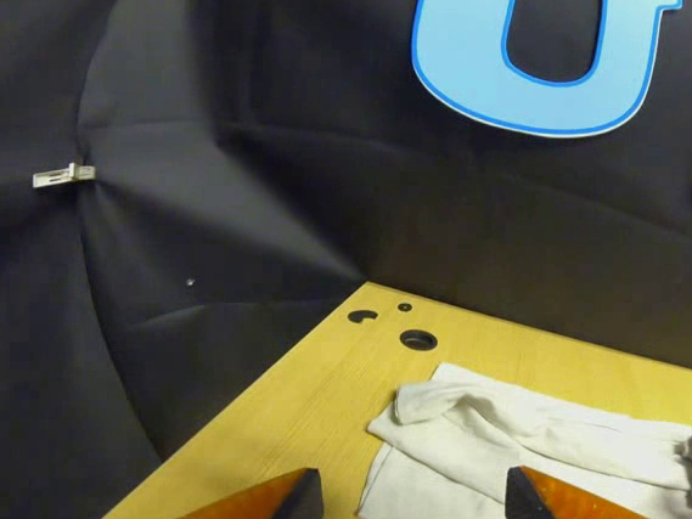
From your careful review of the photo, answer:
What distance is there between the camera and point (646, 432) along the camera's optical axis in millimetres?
332

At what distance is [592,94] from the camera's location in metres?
0.35

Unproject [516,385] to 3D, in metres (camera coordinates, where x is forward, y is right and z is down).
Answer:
(0.437, 0.214, 0.182)

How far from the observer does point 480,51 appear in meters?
0.38

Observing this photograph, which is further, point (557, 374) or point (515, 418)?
point (557, 374)

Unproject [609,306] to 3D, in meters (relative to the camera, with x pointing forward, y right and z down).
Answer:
(0.485, 0.394, 0.073)

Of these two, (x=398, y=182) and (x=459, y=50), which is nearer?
(x=459, y=50)

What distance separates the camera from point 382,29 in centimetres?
41.3

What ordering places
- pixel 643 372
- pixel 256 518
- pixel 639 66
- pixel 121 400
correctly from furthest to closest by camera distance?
pixel 121 400, pixel 643 372, pixel 639 66, pixel 256 518

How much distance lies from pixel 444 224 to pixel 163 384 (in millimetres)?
590

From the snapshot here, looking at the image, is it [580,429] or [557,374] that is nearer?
[580,429]

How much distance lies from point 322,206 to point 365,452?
0.41 m

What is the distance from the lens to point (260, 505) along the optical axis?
106 millimetres

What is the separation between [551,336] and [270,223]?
51.5 cm

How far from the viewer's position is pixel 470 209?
50.6 centimetres

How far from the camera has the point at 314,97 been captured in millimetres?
501

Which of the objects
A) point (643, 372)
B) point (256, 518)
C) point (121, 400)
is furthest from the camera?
point (121, 400)

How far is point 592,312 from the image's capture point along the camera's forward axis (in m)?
0.51

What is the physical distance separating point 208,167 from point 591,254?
59.7cm

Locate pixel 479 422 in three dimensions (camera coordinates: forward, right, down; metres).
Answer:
(0.368, 0.140, 0.200)

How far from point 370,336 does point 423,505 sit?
297mm

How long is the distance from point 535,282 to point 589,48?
0.39 metres

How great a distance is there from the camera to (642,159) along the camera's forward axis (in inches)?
14.06
